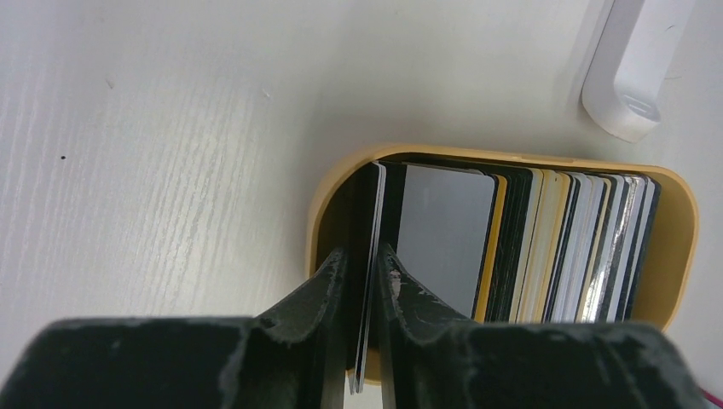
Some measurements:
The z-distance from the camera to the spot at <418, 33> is 17.1cm.
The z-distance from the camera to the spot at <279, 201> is 17.3cm.
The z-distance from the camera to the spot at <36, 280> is 15.6cm.
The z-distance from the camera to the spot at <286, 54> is 16.0cm.
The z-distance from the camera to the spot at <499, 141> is 19.2cm.
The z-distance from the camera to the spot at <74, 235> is 15.6cm.
